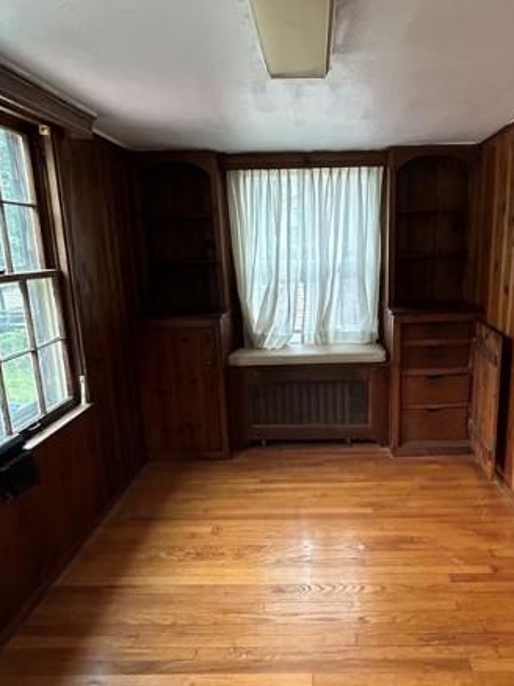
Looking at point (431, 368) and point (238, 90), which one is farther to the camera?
point (431, 368)

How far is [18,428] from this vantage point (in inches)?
91.8

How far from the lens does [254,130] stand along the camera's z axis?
2955 millimetres

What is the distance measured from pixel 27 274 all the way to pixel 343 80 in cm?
167

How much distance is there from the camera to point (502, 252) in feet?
9.44

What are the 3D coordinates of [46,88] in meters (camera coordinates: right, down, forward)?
(-0.88, -1.09, 2.29)

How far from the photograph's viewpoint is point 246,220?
12.4 ft

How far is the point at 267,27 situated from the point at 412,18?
447 millimetres

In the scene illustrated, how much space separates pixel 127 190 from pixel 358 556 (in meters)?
2.83

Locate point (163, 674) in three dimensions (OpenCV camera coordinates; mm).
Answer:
(-328, 1218, 1805)

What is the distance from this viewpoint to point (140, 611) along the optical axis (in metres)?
2.14

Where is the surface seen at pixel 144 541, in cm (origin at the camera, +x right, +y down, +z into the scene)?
(-58, 106, 267)

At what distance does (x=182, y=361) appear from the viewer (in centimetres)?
356

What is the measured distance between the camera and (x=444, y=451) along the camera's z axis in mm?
3382

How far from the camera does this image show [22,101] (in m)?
2.14

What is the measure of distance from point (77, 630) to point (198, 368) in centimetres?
181

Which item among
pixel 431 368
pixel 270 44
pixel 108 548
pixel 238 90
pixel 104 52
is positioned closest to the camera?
pixel 270 44

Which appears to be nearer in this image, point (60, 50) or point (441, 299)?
point (60, 50)

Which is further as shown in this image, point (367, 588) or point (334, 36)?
point (367, 588)

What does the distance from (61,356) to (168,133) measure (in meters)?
1.46

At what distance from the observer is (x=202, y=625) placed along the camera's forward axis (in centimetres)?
201

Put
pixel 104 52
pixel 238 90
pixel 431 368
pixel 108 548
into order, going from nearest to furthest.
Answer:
pixel 104 52 → pixel 238 90 → pixel 108 548 → pixel 431 368

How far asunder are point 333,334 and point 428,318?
2.74 feet
